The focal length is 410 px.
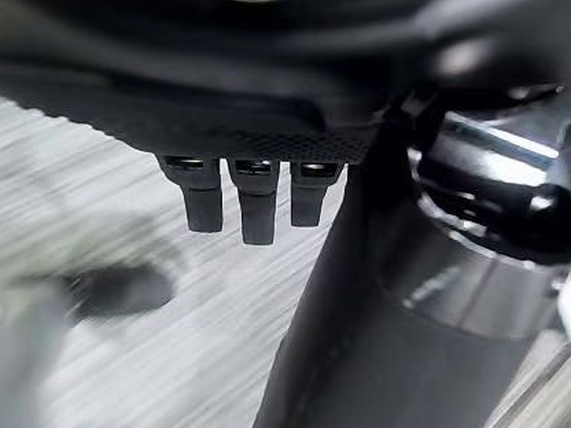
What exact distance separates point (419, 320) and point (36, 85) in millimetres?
69

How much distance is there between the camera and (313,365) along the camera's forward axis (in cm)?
7.8

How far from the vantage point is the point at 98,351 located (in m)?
0.58

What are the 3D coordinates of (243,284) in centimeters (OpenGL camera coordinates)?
(-6.6, -11.2, -66.3)

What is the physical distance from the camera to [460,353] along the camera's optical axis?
62 millimetres

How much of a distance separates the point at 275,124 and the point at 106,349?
602 mm

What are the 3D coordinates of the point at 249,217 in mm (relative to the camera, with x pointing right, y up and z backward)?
(-15, -2, -177)

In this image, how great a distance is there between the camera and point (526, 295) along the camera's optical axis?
0.06 meters

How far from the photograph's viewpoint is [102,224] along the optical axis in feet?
1.95

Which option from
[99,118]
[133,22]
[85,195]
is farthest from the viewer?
[85,195]

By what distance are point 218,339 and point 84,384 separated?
0.612 feet

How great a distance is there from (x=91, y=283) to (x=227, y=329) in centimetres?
20.4

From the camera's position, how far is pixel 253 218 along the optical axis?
0.18 m

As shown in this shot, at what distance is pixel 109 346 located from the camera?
58.8cm

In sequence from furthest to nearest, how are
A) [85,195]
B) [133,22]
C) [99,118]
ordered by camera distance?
[85,195] > [99,118] > [133,22]

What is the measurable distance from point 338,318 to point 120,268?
0.58m

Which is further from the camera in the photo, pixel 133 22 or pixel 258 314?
pixel 258 314

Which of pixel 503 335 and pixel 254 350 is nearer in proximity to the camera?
pixel 503 335

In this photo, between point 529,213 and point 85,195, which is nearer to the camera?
point 529,213

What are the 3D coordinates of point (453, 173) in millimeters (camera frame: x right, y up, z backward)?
(27, 7, -67)

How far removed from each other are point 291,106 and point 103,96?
1.18 inches

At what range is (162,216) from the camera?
622 mm

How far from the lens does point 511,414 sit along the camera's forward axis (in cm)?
74.3
